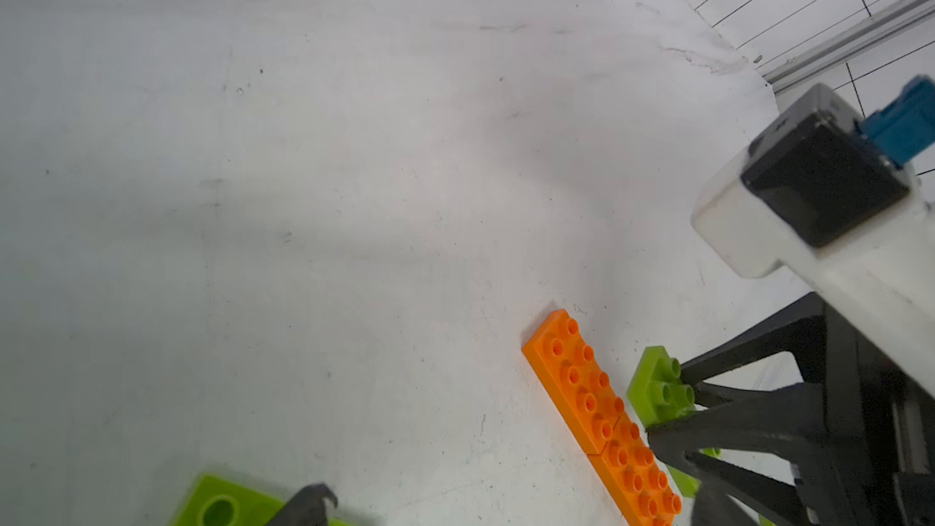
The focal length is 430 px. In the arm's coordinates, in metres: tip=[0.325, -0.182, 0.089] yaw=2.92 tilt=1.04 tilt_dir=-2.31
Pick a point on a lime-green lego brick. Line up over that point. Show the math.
Lime-green lego brick: pixel (225, 512)
Where the gripper would land: (348, 478)
Error right in the picture ≈ -0.038 m
Error up in the picture ≈ -0.005 m
Picture right, in the arm's axes = (cos(yaw), sin(yaw)) = (cos(2.92), sin(2.92)) = (-0.976, 0.220)
Picture up, in the arm's axes = (-sin(yaw), cos(yaw)) = (-0.220, -0.976)
Move = error right × picture right + error up × picture up = -0.038 × (-0.976, 0.220) + (-0.005) × (-0.220, -0.976) = (0.038, -0.003) m
Target = tip + move = (0.325, -0.182) + (0.038, -0.003) = (0.363, -0.185) m
Distance to move = √(0.038² + (-0.003)²) = 0.038 m
Lined up before moving (within 0.02 m)? 0.038 ≥ 0.02, so no
